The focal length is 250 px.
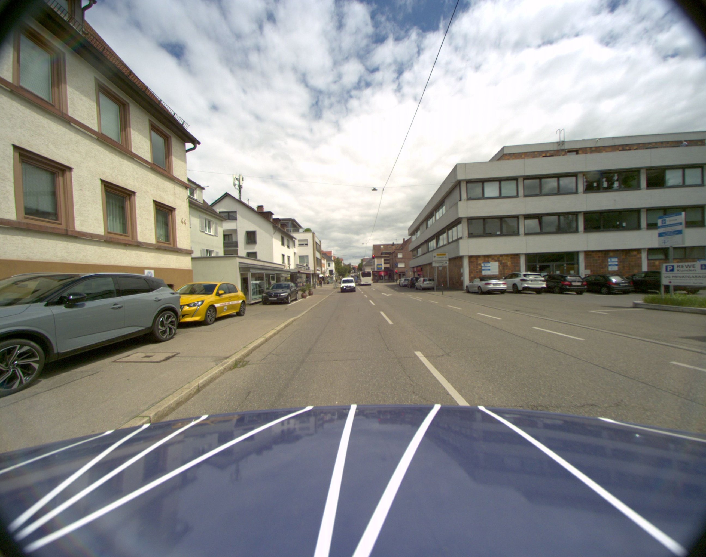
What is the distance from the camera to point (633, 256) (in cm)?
2281

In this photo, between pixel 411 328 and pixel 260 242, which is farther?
pixel 260 242

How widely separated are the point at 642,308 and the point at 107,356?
1682 cm

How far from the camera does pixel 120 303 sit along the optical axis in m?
4.72

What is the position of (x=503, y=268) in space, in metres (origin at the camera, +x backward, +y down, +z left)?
(-23.73, -1.25, -14.24)

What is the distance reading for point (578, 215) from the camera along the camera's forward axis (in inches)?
913

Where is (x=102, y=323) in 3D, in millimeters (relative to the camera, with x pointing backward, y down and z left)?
(-4350, 737, 4423)

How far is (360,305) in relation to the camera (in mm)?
15098

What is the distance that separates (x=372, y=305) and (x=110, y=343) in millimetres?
11447

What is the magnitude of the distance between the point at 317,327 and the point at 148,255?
6358 mm

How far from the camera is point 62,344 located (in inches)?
147

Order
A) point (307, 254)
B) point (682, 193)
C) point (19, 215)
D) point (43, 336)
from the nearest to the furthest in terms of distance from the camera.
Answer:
point (43, 336), point (19, 215), point (682, 193), point (307, 254)

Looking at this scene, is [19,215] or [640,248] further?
[640,248]

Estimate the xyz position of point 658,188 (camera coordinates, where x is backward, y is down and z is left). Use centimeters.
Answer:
(-2249, -844, -2760)

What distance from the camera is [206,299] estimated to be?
27.3 feet

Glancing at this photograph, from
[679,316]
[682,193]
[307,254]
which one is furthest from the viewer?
[307,254]

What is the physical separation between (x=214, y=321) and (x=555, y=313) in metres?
12.7

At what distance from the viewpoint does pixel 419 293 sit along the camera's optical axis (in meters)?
23.8

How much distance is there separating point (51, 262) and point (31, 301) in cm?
182

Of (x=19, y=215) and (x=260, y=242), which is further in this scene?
(x=260, y=242)

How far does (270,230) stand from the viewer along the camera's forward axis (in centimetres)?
3174

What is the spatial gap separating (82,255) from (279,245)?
28.4 meters

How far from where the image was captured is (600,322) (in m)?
7.84
